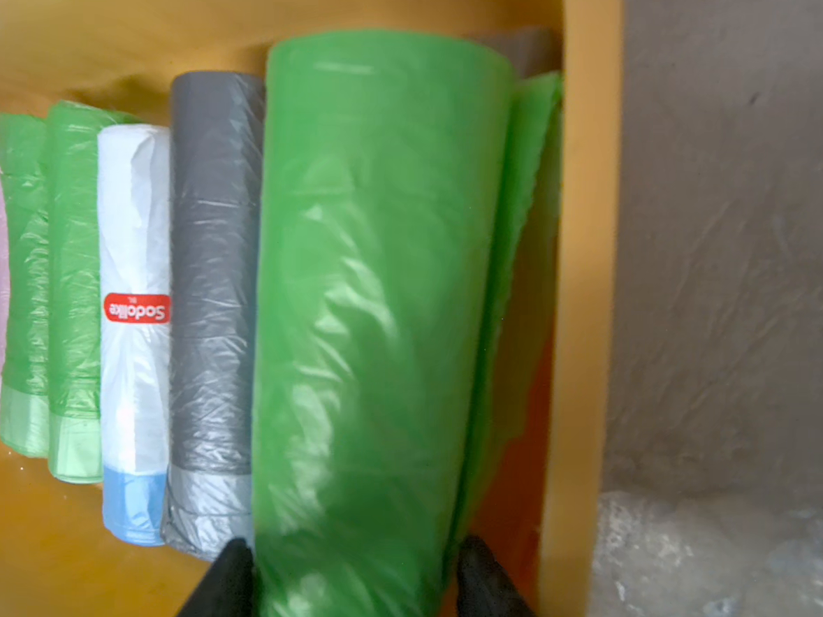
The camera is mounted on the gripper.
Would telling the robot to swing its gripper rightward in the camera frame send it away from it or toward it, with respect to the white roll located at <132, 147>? away from it
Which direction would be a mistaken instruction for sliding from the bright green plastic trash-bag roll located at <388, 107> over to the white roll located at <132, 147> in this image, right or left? right
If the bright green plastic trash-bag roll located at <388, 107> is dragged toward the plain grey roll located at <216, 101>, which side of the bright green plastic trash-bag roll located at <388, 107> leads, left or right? left
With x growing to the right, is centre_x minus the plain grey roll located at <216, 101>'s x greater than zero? yes
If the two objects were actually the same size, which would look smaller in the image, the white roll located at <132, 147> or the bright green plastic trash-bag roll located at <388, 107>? the white roll
